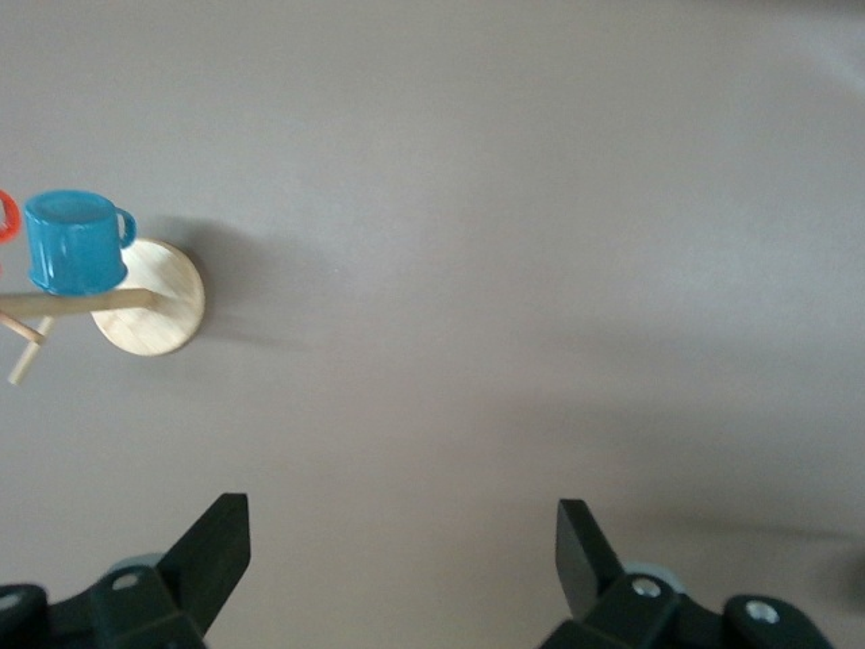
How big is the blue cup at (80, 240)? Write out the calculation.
True size ~ 9.1 cm
Edge pixels: (80, 191), (80, 295)
Size in the image = 295 - 191 = 104 px
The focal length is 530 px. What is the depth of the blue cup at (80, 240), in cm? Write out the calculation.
Distance = focal length * true size / size in the image = 530 * 9.1 / 104 = 46.4 cm
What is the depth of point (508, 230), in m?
0.555
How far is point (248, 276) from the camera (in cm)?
57.7
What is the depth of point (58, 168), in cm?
57.6
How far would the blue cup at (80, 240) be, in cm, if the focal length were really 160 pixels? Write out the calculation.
Distance = focal length * true size / size in the image = 160 * 9.1 / 104 = 14.0 cm
